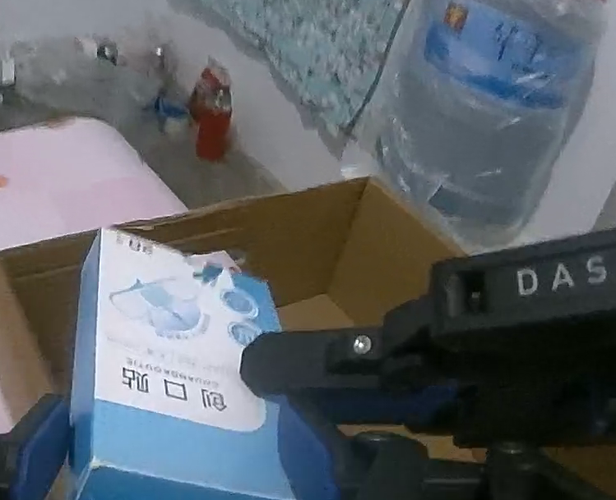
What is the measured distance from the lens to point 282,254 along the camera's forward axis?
451 millimetres

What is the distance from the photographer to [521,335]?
0.373 feet

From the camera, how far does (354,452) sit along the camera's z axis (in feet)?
0.34

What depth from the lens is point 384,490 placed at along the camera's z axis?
86mm

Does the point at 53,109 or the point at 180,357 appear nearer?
the point at 180,357

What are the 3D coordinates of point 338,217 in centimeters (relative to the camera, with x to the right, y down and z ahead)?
(2.3, -2.4, 46.6)

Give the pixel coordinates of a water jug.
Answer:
[491,90]

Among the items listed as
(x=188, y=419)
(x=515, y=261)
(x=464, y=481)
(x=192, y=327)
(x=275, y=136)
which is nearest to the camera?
(x=464, y=481)

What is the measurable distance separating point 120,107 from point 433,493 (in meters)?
1.74

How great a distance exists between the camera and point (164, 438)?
0.13 meters

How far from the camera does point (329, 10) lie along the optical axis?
125.9cm

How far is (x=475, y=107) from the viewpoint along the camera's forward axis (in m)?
0.75

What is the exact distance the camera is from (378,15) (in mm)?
1148

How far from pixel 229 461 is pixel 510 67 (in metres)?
0.69

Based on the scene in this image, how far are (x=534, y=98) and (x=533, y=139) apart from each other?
6.4 cm

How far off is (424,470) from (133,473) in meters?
0.06

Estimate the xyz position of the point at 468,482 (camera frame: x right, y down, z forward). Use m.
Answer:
(0.028, 0.037, 0.094)

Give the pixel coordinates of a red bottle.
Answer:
[213, 115]

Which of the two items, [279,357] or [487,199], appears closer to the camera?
[279,357]
